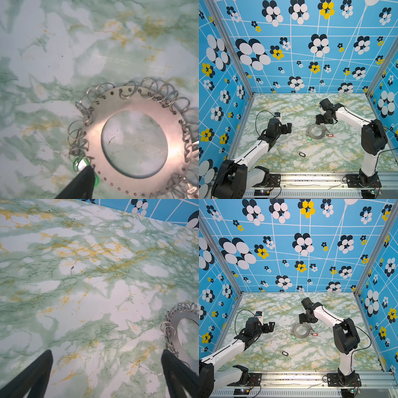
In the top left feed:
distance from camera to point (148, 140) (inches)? 6.6
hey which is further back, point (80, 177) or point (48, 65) point (48, 65)
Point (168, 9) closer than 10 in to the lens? yes
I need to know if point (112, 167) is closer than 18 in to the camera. yes
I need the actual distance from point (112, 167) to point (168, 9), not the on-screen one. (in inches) 7.5
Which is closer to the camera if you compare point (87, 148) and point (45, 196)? point (87, 148)
